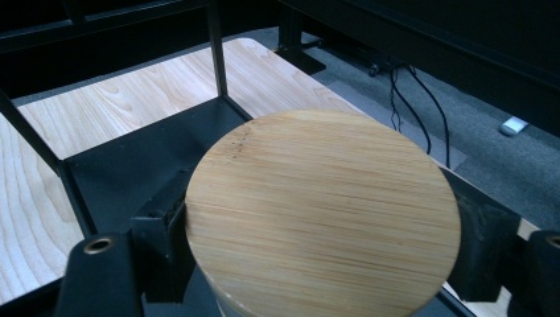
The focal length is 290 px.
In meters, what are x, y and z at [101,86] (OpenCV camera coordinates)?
(-0.252, -0.103, 0.403)

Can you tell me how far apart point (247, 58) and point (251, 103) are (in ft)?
0.388

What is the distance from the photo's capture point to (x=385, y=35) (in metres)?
0.153

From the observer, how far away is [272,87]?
1.368 ft

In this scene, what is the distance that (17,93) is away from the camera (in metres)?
1.106

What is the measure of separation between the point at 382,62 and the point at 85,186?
5.112ft

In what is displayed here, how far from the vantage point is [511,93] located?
121 millimetres

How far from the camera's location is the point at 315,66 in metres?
1.618

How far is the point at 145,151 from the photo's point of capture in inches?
12.08

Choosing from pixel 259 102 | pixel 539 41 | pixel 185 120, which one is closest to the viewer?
pixel 539 41

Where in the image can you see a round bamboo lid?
[324,211]

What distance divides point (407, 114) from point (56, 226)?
145.0 cm

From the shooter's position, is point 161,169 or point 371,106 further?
point 371,106

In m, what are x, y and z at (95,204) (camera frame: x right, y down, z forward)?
(-0.167, 0.041, 0.260)

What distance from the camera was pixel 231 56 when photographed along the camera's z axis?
0.473 metres

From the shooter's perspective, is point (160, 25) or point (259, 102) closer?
point (259, 102)

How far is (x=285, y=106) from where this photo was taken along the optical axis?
1.280ft

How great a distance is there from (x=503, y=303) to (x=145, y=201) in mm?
316
